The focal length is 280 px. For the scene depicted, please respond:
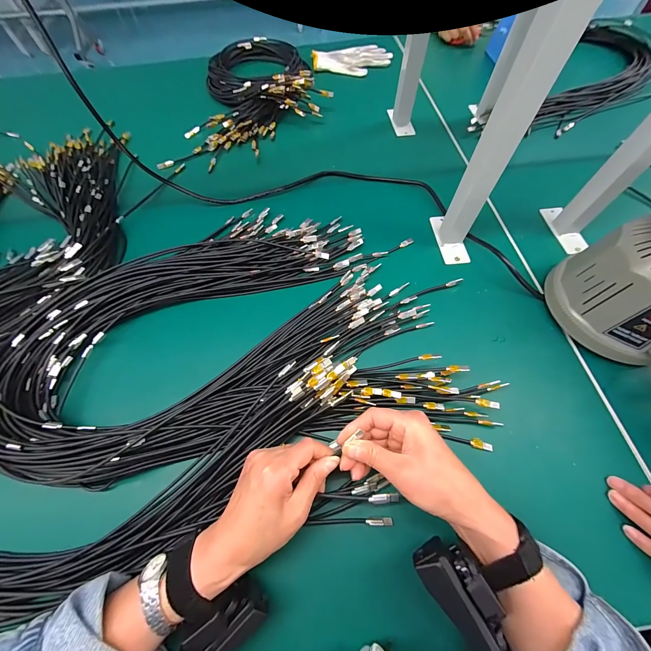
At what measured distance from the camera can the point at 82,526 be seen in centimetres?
41.7

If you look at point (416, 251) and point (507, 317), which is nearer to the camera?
point (507, 317)

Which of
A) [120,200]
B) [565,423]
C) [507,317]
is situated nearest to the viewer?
[565,423]

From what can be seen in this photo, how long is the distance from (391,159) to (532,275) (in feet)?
1.176

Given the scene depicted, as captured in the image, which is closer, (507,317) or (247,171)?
(507,317)

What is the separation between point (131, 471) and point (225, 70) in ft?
2.885

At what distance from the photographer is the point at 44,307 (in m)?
0.394

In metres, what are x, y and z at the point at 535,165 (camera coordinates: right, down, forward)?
(0.423, -0.322, 0.566)

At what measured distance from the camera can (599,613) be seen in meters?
0.225

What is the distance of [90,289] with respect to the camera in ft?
1.323

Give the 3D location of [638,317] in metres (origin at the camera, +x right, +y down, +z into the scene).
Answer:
(0.336, -0.009, 0.301)

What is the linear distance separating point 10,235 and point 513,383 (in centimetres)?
88.0

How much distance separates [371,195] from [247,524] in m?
0.499

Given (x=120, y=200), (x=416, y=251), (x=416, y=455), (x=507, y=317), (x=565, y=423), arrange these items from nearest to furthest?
(x=416, y=455) → (x=565, y=423) → (x=507, y=317) → (x=416, y=251) → (x=120, y=200)

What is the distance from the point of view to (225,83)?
67.4 centimetres

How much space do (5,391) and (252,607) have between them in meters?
0.358

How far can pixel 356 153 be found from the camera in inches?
23.23

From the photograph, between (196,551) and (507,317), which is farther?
(507,317)

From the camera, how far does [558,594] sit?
209 mm

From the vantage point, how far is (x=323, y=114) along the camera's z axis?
2.026 feet

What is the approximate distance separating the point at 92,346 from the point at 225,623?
1.136ft

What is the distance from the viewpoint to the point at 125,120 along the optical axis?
667 mm

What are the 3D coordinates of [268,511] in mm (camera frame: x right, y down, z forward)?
(-45, 147, 222)
